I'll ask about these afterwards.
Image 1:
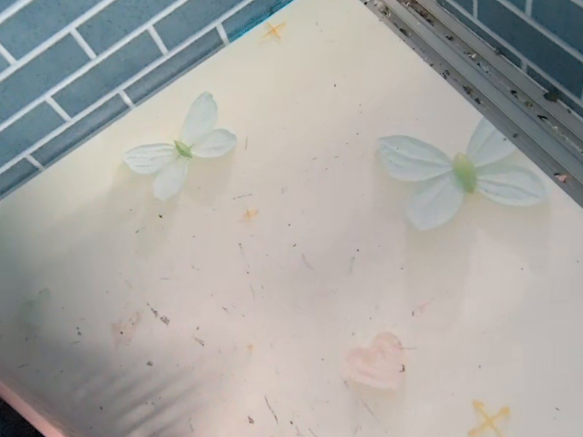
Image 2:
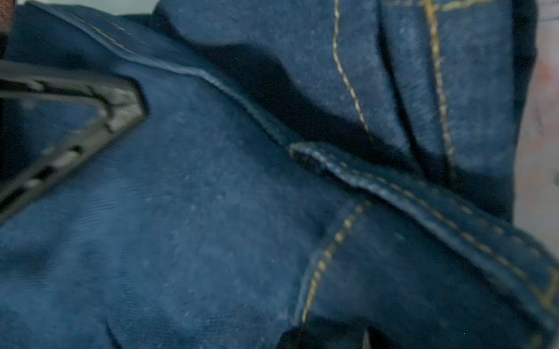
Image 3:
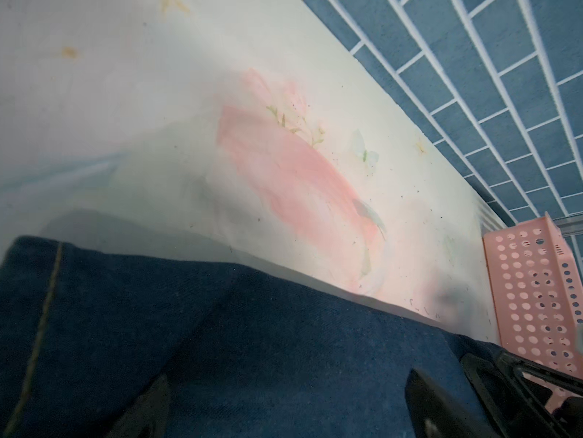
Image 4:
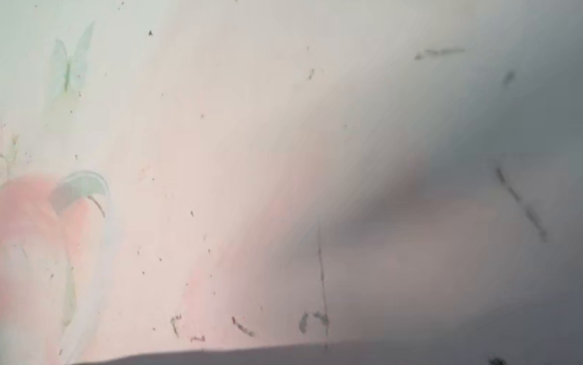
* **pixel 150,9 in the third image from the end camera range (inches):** 8.0
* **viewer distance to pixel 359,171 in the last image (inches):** 5.0
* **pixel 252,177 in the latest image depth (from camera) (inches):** 5.9
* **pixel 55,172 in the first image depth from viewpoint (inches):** 19.3
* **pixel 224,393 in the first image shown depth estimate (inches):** 13.1
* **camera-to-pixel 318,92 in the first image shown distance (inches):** 17.2
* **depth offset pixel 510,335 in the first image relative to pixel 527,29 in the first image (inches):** -4.1
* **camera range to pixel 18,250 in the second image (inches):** 6.7
